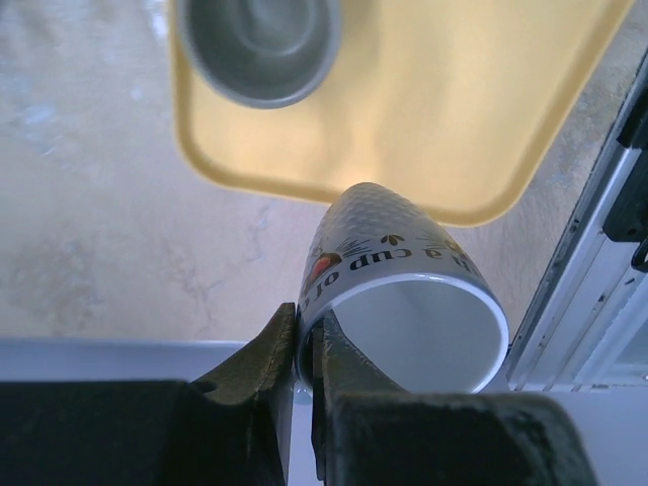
(1) Judge whether the spot at pixel (531, 313) lies more than 0.18 m away from the camera. Reply YES or NO.
Solution: YES
(2) Pick the farther one: the spot at pixel (447, 215) or the spot at pixel (546, 152).
Solution: the spot at pixel (447, 215)
(3) Can you tell if the spot at pixel (289, 235) is closer to the camera than the spot at pixel (277, 77)? Reply YES or NO.
Solution: NO
(4) If I'm looking through this camera, how far away is the spot at pixel (73, 219)? Give it in m.
Solution: 0.292 m
(5) What's the camera's distance to the spot at pixel (51, 140)? Give it in m.
Solution: 0.253 m
